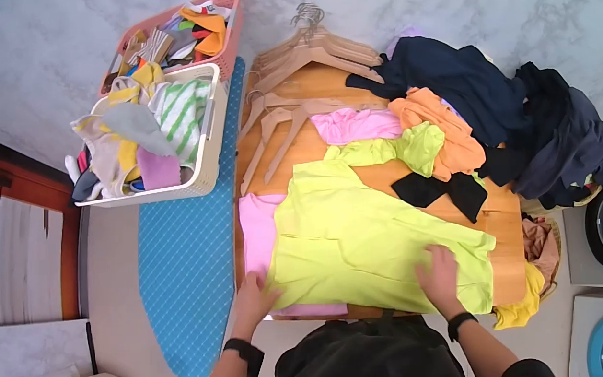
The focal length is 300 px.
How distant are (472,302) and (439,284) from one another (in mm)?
197

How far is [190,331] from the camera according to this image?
62.4 cm

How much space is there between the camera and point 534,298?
2.437 ft

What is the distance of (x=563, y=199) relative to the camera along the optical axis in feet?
1.901

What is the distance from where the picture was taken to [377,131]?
28.38 inches

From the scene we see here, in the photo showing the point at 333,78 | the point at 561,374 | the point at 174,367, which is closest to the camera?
the point at 174,367

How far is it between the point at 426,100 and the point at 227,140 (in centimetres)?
50.0

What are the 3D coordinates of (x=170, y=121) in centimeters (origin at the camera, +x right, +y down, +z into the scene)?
(-23.2, -12.5, 47.6)

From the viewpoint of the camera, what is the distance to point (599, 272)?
0.902m

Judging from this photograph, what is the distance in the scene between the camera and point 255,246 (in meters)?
0.702

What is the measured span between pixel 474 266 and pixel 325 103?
58.5 cm

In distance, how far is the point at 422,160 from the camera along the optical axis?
24.85 inches

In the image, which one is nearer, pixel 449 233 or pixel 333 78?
pixel 449 233

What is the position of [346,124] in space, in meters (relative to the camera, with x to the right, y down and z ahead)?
(0.107, -0.161, 0.729)

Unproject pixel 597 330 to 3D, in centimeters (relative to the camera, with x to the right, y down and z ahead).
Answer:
(153.4, 67.7, 81.2)

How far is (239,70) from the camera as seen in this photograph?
81.2 centimetres

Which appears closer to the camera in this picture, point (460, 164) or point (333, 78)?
point (460, 164)

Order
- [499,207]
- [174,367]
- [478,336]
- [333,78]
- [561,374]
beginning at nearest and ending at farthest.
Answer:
[478,336] → [174,367] → [499,207] → [333,78] → [561,374]

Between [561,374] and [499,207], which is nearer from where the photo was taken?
[499,207]

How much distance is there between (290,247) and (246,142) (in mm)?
330

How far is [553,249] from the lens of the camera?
28.78 inches

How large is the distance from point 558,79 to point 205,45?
97.2 centimetres

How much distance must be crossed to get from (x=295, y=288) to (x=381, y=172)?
1.154 ft
